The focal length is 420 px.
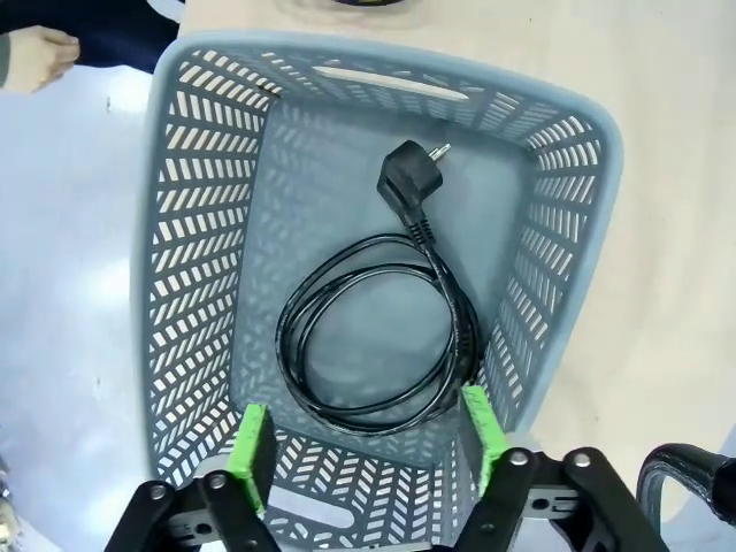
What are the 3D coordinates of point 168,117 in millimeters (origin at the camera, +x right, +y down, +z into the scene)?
(-104, -85, 188)

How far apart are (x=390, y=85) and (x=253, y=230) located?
16.5cm

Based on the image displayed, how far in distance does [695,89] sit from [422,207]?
9.72 inches

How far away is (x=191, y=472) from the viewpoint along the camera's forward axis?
0.934 ft

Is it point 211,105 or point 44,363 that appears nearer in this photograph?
point 211,105

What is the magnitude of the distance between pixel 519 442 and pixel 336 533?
0.218 meters

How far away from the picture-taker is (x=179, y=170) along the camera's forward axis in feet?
0.701

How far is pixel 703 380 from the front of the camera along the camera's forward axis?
28.4 cm

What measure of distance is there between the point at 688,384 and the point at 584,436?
0.362ft

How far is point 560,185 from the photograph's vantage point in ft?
0.688

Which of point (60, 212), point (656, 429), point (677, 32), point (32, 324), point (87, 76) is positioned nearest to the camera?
point (677, 32)

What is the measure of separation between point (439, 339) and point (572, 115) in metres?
0.198

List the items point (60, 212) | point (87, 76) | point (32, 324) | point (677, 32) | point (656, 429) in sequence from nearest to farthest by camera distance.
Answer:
1. point (677, 32)
2. point (656, 429)
3. point (87, 76)
4. point (60, 212)
5. point (32, 324)

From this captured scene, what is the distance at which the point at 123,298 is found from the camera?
4.479 ft

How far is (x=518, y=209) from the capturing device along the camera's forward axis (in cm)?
27.7

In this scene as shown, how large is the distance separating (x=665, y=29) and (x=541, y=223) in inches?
8.10

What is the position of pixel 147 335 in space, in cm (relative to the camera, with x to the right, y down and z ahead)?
(-13.0, 3.2, 22.2)

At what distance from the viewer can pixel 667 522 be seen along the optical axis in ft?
1.080

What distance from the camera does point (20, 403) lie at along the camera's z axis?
1.723 metres

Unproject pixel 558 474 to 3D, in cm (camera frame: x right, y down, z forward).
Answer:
(4.9, 4.9, 9.0)

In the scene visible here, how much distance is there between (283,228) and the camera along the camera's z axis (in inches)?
12.22

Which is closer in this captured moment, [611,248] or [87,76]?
[611,248]
